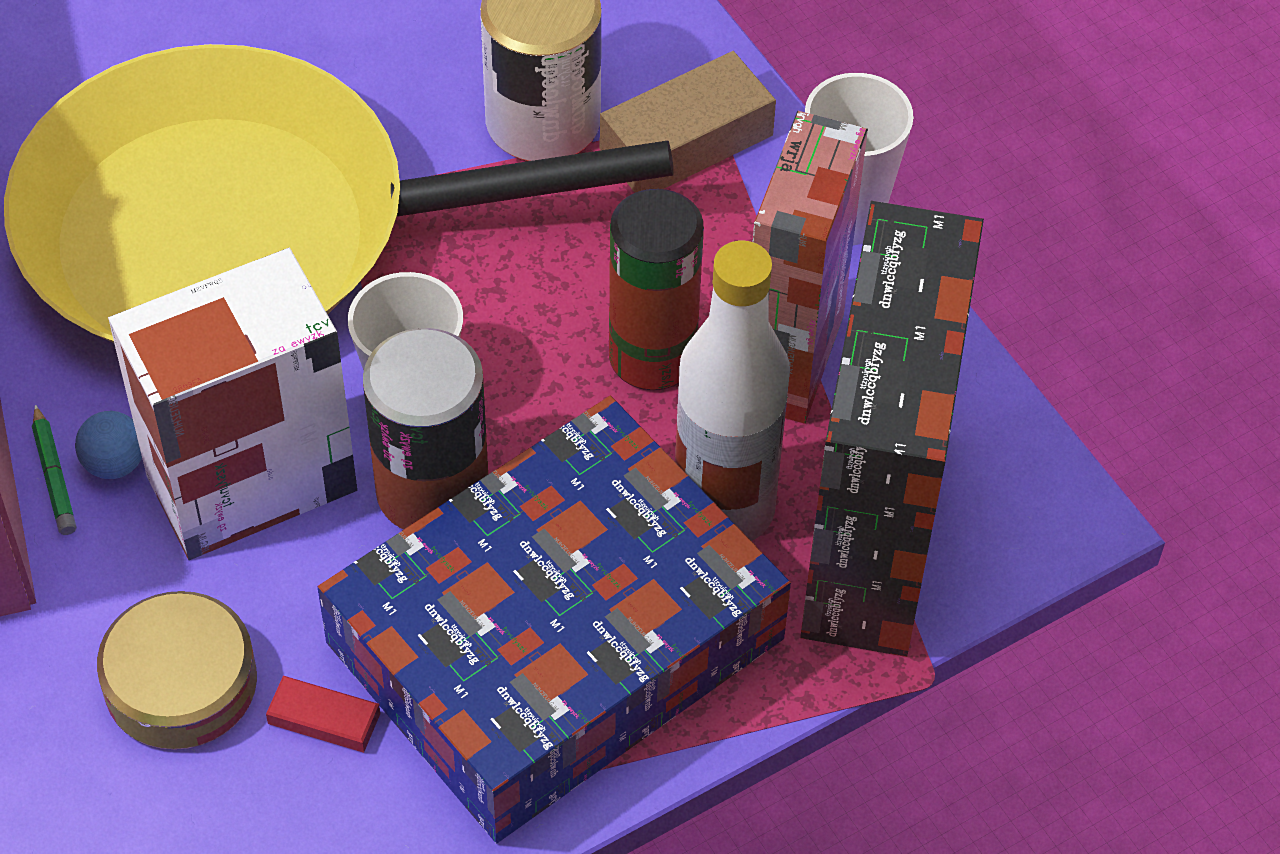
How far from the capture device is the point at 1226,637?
2.56m

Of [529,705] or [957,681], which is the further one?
[957,681]

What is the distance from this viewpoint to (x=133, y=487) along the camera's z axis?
1.62 meters

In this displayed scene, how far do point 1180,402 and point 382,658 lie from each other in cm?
140.7

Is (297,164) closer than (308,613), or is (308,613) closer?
(308,613)

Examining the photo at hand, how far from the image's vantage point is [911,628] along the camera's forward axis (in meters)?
1.53

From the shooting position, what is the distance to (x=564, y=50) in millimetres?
1671

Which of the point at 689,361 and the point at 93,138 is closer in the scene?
the point at 689,361

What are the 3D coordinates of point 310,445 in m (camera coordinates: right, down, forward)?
(-0.186, 0.010, 1.559)

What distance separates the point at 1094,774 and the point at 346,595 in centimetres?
115.3

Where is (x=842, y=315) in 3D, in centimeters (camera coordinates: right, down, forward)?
(12.4, -6.8, 168.7)

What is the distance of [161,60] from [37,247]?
15.1 cm

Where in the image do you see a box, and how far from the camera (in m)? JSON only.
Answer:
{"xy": [890, 427], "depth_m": 1.405}

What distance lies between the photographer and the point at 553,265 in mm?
1714

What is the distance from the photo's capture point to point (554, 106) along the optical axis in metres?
1.71

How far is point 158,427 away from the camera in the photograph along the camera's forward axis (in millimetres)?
1477

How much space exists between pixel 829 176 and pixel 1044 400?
0.755 ft

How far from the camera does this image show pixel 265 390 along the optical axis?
149.8 cm

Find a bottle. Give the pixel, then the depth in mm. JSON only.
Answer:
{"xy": [735, 393], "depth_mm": 1479}
